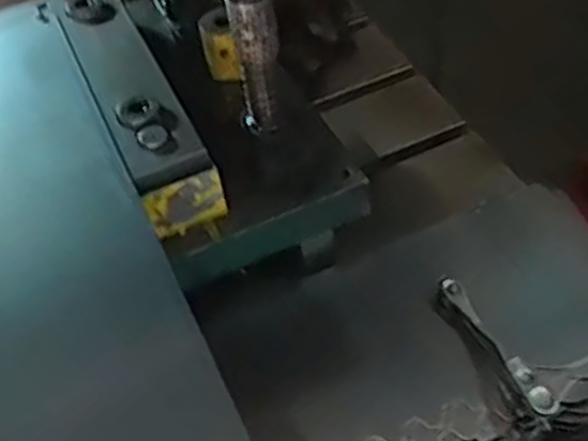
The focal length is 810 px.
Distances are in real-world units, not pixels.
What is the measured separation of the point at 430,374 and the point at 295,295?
148 millimetres

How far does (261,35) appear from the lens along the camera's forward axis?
0.664m

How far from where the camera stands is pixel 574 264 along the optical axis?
2.424 ft

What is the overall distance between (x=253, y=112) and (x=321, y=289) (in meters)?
0.181

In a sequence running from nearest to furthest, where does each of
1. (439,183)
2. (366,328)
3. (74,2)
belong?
(366,328), (74,2), (439,183)

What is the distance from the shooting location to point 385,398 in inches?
28.32

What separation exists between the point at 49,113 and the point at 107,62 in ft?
0.252

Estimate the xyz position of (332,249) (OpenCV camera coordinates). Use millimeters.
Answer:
(37, 29, 779)

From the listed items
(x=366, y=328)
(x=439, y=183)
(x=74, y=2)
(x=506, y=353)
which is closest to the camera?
(x=506, y=353)

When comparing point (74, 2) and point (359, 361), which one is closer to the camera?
point (359, 361)

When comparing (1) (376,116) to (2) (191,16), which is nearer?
(2) (191,16)

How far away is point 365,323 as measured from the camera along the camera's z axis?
759 millimetres

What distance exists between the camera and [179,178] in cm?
68.7

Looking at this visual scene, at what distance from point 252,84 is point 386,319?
25.0 centimetres

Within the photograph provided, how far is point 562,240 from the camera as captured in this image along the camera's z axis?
75.3cm

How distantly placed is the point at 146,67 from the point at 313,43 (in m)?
0.471

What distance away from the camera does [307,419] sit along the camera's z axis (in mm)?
727

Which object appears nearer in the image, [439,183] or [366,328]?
[366,328]

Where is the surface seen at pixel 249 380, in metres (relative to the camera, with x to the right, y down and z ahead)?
(-0.041, 0.147, 0.744)

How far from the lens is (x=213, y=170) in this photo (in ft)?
2.267

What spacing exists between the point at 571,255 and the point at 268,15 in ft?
1.168

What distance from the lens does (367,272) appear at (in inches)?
30.80

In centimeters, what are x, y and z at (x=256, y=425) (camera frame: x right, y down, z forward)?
(-3.3, 18.4, 72.5)
